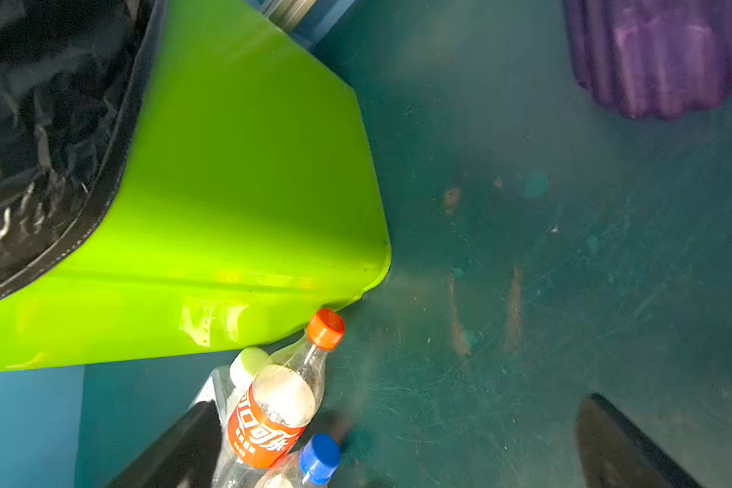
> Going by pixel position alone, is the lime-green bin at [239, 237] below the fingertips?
No.
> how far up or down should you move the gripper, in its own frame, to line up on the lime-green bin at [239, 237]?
You'd move 3.0cm down.
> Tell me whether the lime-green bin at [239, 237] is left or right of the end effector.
Easy: left.
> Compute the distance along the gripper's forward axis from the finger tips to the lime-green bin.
The lime-green bin is 13.1cm ahead.
